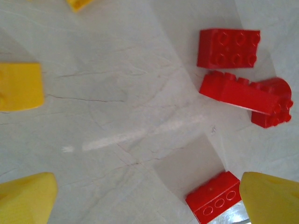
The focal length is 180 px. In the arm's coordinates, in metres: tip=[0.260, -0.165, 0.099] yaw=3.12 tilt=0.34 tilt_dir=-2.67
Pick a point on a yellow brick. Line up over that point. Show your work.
Yellow brick: at (19, 85)
Where the gripper would land: (121, 126)
Offset right in the picture ≈ -0.069 m
Offset up in the picture ≈ 0.044 m
Picture right, in the arm's axes = (cos(yaw), sin(yaw)) = (cos(3.12), sin(3.12)) = (-1.000, 0.022)
Picture up, in the arm's axes = (-sin(yaw), cos(yaw)) = (-0.022, -1.000)
Move = offset right * picture right + offset up * picture up = -0.069 * (-1.000, 0.022) + 0.044 * (-0.022, -1.000) = (0.068, -0.046) m
New position = tip + move = (0.260, -0.165) + (0.068, -0.046) = (0.328, -0.211) m
Length of the move = sqrt(0.068^2 + (-0.046)^2) = 0.082 m
Lined up already (within 0.02 m)? 0.082 >= 0.02, so no
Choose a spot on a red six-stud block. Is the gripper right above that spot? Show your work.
Red six-stud block: at (227, 48)
Where the gripper would land: (121, 126)
Offset right in the picture ≈ 0.088 m
Offset up in the picture ≈ 0.067 m
Picture right, in the arm's axes = (cos(yaw), sin(yaw)) = (cos(3.12), sin(3.12)) = (-1.000, 0.022)
Picture up, in the arm's axes = (-sin(yaw), cos(yaw)) = (-0.022, -1.000)
Move = offset right * picture right + offset up * picture up = 0.088 * (-1.000, 0.022) + 0.067 * (-0.022, -1.000) = (-0.089, -0.065) m
New position = tip + move = (0.260, -0.165) + (-0.089, -0.065) = (0.171, -0.230) m
Length of the move = sqrt((-0.089)^2 + (-0.065)^2) = 0.110 m
Lined up (within 0.02 m)? 0.110 >= 0.02, so no
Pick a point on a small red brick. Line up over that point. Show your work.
Small red brick: at (213, 197)
Where the gripper would land: (121, 126)
Offset right in the picture ≈ 0.094 m
Offset up in the picture ≈ -0.088 m
Picture right, in the arm's axes = (cos(yaw), sin(yaw)) = (cos(3.12), sin(3.12)) = (-1.000, 0.022)
Picture up, in the arm's axes = (-sin(yaw), cos(yaw)) = (-0.022, -1.000)
Move = offset right * picture right + offset up * picture up = 0.094 * (-1.000, 0.022) + (-0.088) * (-0.022, -1.000) = (-0.092, 0.090) m
New position = tip + move = (0.260, -0.165) + (-0.092, 0.090) = (0.168, -0.075) m
Length of the move = sqrt((-0.092)^2 + 0.090^2) = 0.129 m
Lined up already (within 0.02 m)? 0.129 >= 0.02, so no
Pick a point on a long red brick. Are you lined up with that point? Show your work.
Long red brick: at (235, 91)
Where the gripper would land: (121, 126)
Offset right in the picture ≈ 0.092 m
Offset up in the picture ≈ 0.033 m
Picture right, in the arm's axes = (cos(yaw), sin(yaw)) = (cos(3.12), sin(3.12)) = (-1.000, 0.022)
Picture up, in the arm's axes = (-sin(yaw), cos(yaw)) = (-0.022, -1.000)
Move = offset right * picture right + offset up * picture up = 0.092 * (-1.000, 0.022) + 0.033 * (-0.022, -1.000) = (-0.093, -0.031) m
New position = tip + move = (0.260, -0.165) + (-0.093, -0.031) = (0.167, -0.196) m
Length of the move = sqrt((-0.093)^2 + (-0.031)^2) = 0.098 m
Lined up (within 0.02 m)? 0.098 >= 0.02, so no
